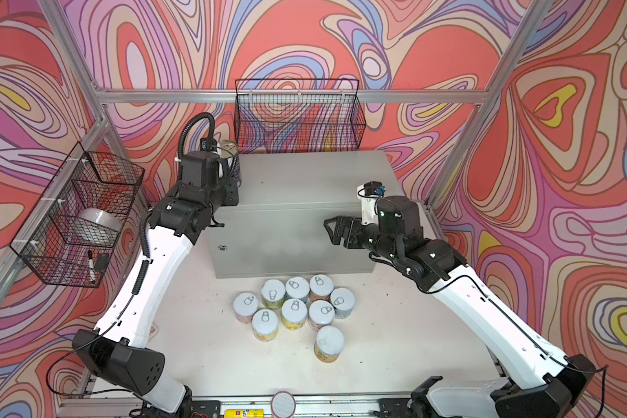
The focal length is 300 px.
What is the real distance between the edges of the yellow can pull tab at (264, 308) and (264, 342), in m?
0.094
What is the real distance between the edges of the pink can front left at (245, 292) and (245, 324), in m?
0.093
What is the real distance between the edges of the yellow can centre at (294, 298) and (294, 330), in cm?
9.2
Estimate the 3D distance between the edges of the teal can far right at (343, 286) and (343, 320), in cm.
10.3
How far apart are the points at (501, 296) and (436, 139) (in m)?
0.563
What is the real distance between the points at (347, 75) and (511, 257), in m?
0.714
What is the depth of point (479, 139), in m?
0.997
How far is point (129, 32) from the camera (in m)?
0.801
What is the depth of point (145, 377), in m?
0.447
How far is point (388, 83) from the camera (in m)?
0.928
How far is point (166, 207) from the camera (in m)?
0.497
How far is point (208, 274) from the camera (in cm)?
101.2
